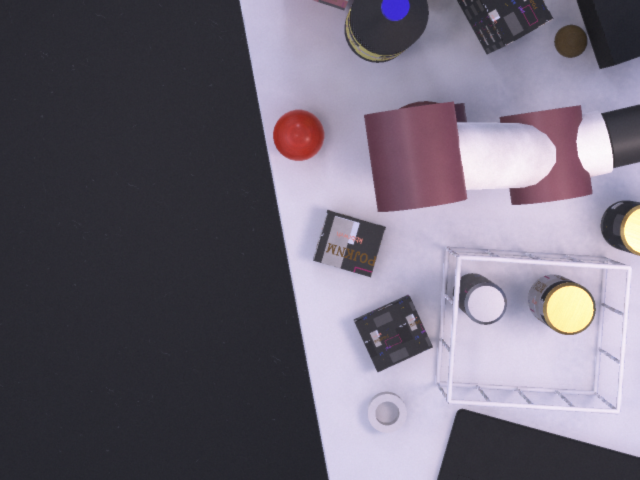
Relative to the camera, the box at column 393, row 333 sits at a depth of 1.88 m.
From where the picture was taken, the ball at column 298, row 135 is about 1.82 m away.
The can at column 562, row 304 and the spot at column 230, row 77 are 1.12 m apart.
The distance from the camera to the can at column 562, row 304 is 1.79 m.
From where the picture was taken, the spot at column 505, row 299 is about 1.78 m away.
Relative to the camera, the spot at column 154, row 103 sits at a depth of 2.73 m.
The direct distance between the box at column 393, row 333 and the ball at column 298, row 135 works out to 0.29 m.
